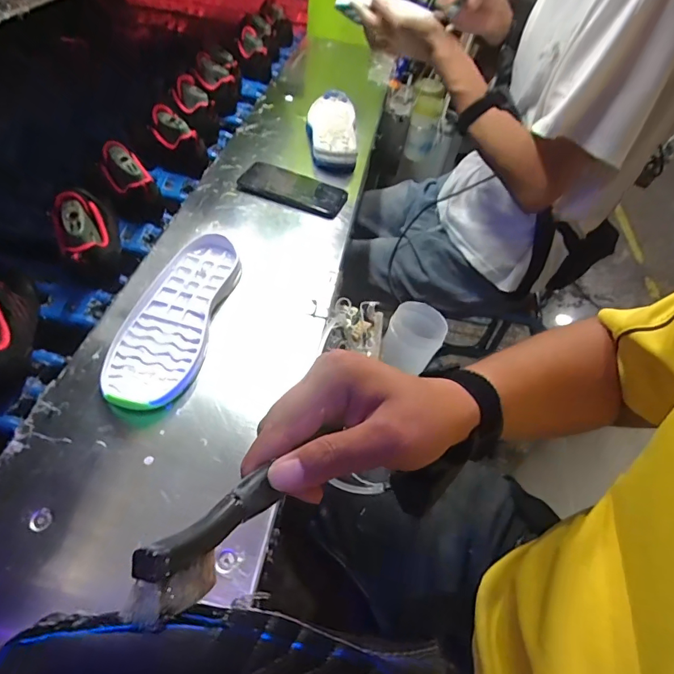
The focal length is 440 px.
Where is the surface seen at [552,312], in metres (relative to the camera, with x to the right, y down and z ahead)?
(0.799, -0.089, 1.615)

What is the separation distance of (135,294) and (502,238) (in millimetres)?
571

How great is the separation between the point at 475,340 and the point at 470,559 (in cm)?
110.1

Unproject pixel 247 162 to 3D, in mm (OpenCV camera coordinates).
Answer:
(-144, -279, 697)

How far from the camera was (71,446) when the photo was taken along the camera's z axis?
1.256 ft

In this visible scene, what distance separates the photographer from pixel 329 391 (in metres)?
0.24

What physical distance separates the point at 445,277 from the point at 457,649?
575mm

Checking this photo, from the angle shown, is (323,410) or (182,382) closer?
(323,410)

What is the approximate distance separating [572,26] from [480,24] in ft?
0.62

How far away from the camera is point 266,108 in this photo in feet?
2.69

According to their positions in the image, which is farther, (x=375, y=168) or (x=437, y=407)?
(x=375, y=168)

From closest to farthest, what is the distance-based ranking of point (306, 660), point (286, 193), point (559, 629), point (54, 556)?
1. point (306, 660)
2. point (559, 629)
3. point (54, 556)
4. point (286, 193)

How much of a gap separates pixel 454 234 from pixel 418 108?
455 millimetres

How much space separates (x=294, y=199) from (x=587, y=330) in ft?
1.42

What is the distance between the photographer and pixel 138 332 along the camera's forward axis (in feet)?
1.51

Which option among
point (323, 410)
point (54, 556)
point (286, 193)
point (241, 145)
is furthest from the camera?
point (241, 145)

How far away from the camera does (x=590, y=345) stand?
1.128 feet

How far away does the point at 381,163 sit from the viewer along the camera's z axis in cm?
113.3

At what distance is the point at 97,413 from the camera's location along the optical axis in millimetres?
404

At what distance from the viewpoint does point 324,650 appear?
181 millimetres

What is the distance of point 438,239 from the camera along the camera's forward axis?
82.0 centimetres

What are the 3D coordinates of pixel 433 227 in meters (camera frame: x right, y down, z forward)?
(0.190, -0.216, 0.864)

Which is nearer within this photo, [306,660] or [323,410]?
[306,660]
